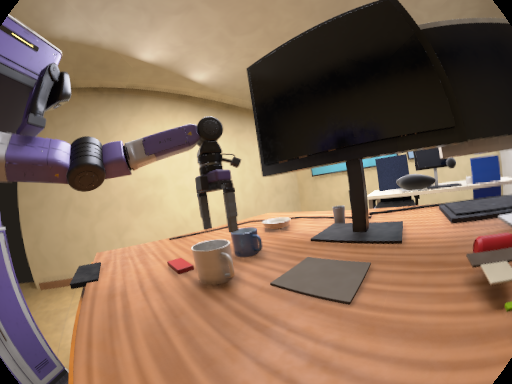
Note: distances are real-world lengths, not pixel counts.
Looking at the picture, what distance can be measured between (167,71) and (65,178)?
2.869 metres

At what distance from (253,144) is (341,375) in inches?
170.44

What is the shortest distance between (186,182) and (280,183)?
2575 millimetres

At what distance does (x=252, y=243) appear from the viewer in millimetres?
634

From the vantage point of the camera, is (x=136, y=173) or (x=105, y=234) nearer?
(x=105, y=234)

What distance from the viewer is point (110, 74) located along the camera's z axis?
173.7cm

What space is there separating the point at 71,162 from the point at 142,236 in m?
2.633

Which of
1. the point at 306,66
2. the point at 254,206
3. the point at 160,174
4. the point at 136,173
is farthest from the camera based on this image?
the point at 254,206

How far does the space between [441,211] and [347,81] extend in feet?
2.579

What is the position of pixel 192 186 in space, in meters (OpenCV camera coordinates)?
(-1.111, -0.096, 3.085)

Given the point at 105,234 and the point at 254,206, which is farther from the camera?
the point at 254,206

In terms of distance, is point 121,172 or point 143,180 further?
point 143,180

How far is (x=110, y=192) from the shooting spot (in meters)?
2.092

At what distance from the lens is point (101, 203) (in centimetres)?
197.9

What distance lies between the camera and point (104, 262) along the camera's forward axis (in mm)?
600

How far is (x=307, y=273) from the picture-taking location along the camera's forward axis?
1.376ft

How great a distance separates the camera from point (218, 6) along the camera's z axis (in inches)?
48.45

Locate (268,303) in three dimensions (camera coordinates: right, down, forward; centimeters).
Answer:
(2.6, 22.8, 32.8)

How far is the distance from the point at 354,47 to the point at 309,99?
31.3cm

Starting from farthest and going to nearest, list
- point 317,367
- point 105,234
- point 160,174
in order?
1. point 160,174
2. point 105,234
3. point 317,367

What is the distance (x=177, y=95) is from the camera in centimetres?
293.6

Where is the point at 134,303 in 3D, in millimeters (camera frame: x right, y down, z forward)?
(-297, 272, 321)

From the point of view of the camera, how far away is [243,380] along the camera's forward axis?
142 millimetres
